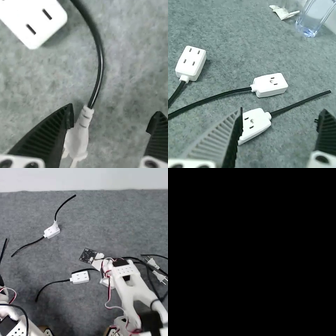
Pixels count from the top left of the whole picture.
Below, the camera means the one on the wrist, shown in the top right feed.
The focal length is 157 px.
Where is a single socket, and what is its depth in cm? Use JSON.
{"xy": [253, 122], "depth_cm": 18.9}
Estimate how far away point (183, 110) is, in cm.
19.2
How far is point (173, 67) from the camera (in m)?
0.227
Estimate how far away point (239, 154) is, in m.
0.182
